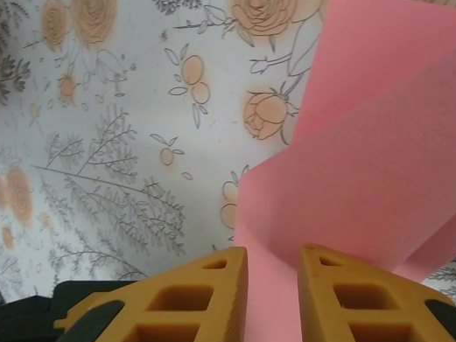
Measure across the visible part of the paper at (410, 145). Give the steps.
Physical size ≈ 2.8 cm
Endpoints: (378, 95), (453, 213)
Size in the image = √((453 − 378)² + (213 − 95)²) = 140 px
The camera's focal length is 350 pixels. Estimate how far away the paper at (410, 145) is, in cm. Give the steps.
Depth = focal length × physical size / size in the image = 350 × 2.8 / 140 = 7.0 cm
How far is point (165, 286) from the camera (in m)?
0.070
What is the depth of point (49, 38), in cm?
20.1
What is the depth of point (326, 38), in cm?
10.1
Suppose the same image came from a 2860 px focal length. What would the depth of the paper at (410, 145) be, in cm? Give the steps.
Depth = focal length × physical size / size in the image = 2860 × 2.8 / 140 = 57.2 cm
